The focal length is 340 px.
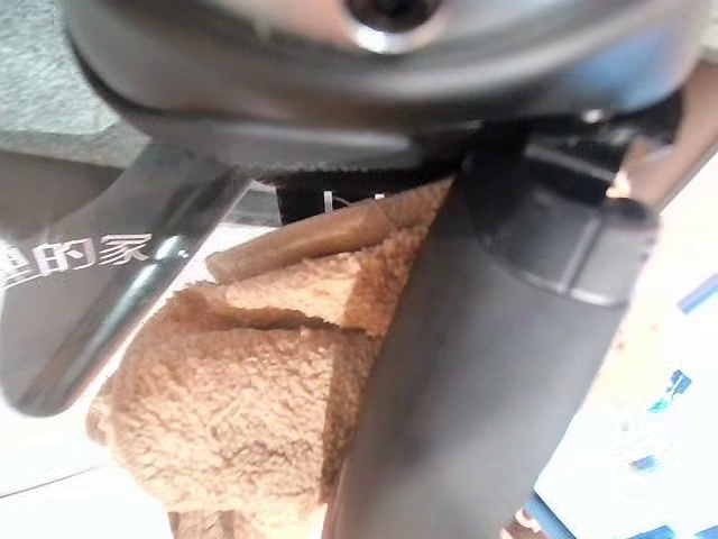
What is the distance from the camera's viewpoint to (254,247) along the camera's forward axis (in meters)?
0.08

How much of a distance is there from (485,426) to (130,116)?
86 mm

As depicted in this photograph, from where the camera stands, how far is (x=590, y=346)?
2.46 inches

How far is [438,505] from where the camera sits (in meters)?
0.07

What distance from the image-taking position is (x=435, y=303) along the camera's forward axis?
6.9 centimetres

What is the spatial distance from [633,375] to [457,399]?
0.05 metres

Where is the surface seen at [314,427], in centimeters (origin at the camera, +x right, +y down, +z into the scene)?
(-1.4, 3.5, 8.3)

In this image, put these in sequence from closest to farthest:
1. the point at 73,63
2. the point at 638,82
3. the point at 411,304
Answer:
1. the point at 638,82
2. the point at 411,304
3. the point at 73,63

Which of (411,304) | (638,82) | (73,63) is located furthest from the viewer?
(73,63)

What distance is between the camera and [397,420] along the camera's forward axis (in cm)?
7.3

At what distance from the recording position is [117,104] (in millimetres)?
60

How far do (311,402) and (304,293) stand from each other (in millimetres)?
26

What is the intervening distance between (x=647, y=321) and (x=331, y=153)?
0.09m

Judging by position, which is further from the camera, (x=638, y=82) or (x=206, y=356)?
(x=206, y=356)

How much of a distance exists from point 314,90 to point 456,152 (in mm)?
28

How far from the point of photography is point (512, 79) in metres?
0.05

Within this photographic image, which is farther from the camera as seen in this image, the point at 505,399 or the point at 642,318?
the point at 642,318

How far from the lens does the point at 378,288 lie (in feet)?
0.27

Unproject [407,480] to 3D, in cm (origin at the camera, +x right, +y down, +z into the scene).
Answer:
(0.7, 4.2, 7.3)

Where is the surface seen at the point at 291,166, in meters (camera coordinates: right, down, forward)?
(-0.017, -0.024, 0.071)

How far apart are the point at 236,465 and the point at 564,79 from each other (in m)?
0.10

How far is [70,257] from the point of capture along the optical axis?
21.6cm
